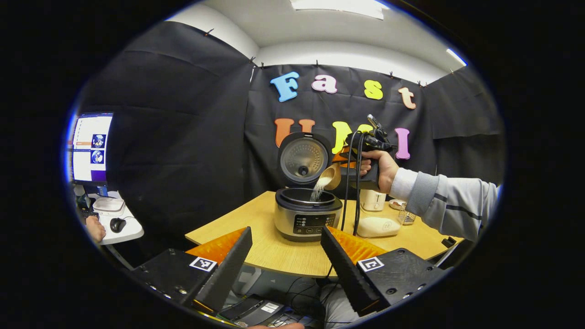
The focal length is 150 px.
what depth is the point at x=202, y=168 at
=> It's roughly 33.4 in from the lens.
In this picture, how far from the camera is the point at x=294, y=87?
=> The camera is 44.9 in from the point at x=294, y=87.
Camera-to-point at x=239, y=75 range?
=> 39.9 in.
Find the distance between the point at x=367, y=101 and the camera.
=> The point at x=367, y=101 sits about 39.6 in away.
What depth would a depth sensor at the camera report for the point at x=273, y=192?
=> I'd say 41.7 in.
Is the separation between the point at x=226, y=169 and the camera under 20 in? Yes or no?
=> no
